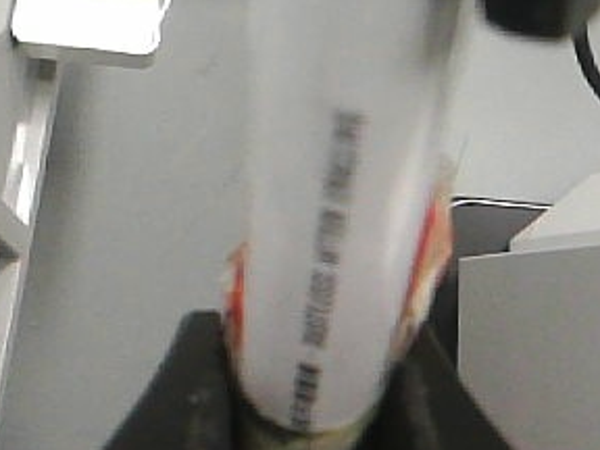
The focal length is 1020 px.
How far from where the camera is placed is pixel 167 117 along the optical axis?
3.728 feet

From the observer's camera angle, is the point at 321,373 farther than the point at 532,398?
No

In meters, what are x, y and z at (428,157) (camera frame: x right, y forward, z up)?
(0.009, 0.071, 0.005)

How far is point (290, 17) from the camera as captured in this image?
0.062m

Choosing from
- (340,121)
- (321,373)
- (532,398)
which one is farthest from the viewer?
(532,398)

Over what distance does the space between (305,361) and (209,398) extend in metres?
0.013

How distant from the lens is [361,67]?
0.204 ft

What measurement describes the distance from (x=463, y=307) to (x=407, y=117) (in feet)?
2.620

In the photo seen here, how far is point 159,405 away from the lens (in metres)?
0.094

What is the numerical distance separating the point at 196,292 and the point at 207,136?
6.80 inches

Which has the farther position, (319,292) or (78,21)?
(78,21)

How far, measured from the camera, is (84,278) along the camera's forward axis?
109.6 cm

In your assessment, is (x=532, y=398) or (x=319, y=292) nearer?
(x=319, y=292)

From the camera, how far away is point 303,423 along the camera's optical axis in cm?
9.3

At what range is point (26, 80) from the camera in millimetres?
634

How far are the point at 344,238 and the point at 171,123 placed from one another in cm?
107.7

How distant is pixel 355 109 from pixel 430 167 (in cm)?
1.0

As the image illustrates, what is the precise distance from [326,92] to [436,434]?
0.038m

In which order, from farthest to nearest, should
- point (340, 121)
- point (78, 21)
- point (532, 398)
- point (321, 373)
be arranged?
point (532, 398) → point (78, 21) → point (321, 373) → point (340, 121)

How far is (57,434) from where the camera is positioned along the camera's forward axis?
1.065 m

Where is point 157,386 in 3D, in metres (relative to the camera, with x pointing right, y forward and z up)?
(-0.013, 0.097, -0.015)

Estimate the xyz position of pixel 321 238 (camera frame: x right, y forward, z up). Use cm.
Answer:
(0.2, 7.4, -0.1)

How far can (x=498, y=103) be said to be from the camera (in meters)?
1.120
